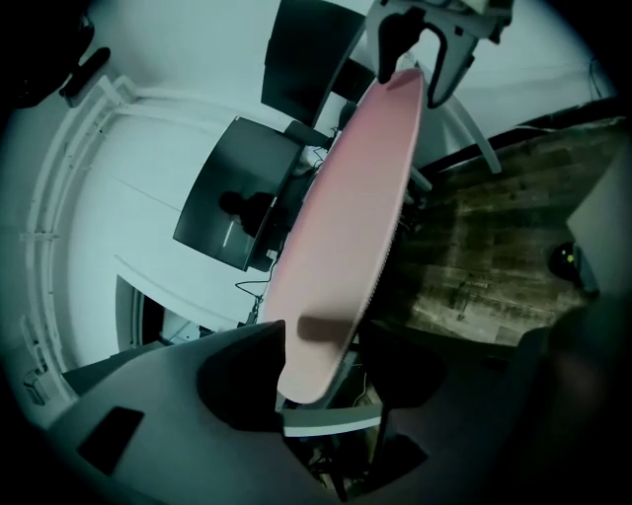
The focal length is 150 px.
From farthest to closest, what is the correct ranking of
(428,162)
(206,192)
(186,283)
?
(428,162)
(186,283)
(206,192)

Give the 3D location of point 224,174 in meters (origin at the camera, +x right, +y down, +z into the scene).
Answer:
(-0.385, -0.317, 0.509)

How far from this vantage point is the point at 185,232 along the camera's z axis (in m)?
0.489

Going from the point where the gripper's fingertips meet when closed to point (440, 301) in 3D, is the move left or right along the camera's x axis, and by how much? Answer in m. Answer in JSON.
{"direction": "right", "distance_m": 0.598}

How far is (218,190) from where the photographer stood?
51.1cm

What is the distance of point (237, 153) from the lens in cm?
51.1

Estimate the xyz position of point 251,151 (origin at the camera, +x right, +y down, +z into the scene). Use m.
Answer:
(-0.283, -0.421, 0.524)

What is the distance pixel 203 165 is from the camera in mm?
481

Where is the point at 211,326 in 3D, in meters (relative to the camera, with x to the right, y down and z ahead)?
(-0.617, 0.437, 0.697)

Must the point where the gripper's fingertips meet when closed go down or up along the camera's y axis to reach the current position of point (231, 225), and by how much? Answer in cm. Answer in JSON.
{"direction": "up", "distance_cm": 15.8}

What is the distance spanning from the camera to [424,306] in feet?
2.218

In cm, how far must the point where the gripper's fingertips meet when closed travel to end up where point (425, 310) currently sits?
82.1

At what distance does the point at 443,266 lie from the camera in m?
0.650

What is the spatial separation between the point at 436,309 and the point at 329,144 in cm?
97.6

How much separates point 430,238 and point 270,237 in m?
0.922

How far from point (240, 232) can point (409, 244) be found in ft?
3.326

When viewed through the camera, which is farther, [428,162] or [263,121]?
[428,162]

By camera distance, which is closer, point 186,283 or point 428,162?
point 186,283

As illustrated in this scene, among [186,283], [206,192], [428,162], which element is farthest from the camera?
[428,162]

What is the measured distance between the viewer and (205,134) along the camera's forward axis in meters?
0.643

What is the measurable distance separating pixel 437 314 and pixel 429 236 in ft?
1.548

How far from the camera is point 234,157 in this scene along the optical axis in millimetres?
510

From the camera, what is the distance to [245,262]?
1.848ft

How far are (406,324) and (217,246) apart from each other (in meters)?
1.018

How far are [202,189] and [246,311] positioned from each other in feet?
2.166

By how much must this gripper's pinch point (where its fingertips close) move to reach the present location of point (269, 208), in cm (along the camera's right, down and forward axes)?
(-20.8, -22.6, 45.9)

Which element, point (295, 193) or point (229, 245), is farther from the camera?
point (295, 193)
